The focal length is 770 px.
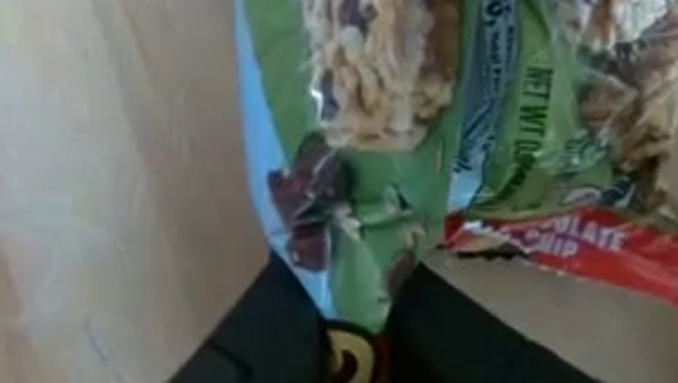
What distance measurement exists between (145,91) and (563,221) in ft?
0.18

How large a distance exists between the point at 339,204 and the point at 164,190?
0.103ft

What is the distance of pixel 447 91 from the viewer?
78mm

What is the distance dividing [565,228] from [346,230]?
2.9 centimetres

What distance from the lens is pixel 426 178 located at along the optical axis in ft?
0.26

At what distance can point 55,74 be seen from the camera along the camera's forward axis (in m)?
0.10

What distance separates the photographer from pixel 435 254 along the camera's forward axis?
10.3cm

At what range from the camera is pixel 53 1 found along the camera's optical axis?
95 millimetres

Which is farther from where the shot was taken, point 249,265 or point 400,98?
point 249,265

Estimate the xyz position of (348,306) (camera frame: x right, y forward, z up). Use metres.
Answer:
(0.001, 0.081, -0.012)

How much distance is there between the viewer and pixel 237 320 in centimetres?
8.2

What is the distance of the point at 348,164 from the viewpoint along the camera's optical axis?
0.257 feet

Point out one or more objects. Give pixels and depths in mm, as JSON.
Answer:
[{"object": "green granola bar", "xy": [445, 13], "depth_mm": 76}]

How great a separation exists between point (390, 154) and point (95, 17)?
45mm

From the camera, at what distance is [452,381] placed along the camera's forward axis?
70 mm

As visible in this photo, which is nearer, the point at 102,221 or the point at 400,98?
the point at 400,98

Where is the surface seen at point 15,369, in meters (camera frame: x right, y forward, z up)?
(-0.043, 0.100, -0.024)
